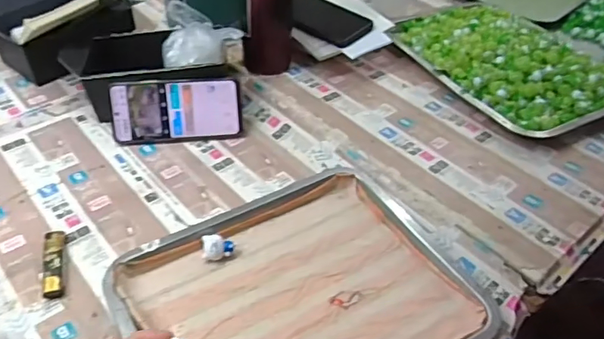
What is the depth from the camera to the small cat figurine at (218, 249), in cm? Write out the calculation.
Edges: (201, 248), (235, 248)
True size across the view ~ 3.6 cm
Apparent size = 235 - 201 = 34 px
Focal length ~ 510 px
Depth = focal length * true size / apparent size = 510 * 3.6 / 34 = 54.0 cm
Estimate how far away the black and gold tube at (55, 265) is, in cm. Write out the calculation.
Edges: (55, 231), (53, 299)
True size across the view ~ 7.1 cm
Apparent size = sqrt((55 - 53)**2 + (299 - 231)**2) = 68 px
Depth = focal length * true size / apparent size = 510 * 7.1 / 68 = 53.2 cm
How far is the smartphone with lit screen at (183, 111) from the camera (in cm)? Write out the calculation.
Edges: (111, 114), (241, 107)
True size across the view ~ 17.1 cm
Apparent size = sqrt((241 - 111)**2 + (114 - 107)**2) = 130 px
Depth = focal length * true size / apparent size = 510 * 17.1 / 130 = 67.1 cm
